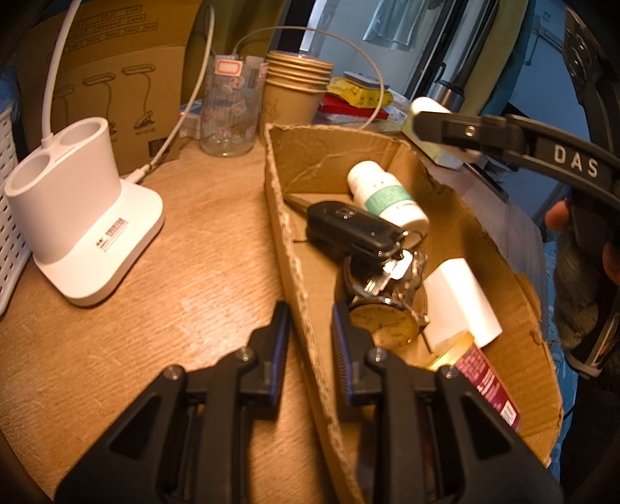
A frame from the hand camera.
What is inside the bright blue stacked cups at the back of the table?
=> The stacked cups are brown rather than bright blue, and their contents can't be seen.
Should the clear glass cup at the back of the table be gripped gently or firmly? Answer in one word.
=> Gently
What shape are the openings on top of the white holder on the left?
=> The openings are rounded, like circles or ovals.
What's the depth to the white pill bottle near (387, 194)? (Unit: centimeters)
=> 16.6 cm
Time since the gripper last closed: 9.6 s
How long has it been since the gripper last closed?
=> It has been 9.6 seconds since the gripper last closed.
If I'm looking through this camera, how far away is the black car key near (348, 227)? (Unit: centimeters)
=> 13.8 cm
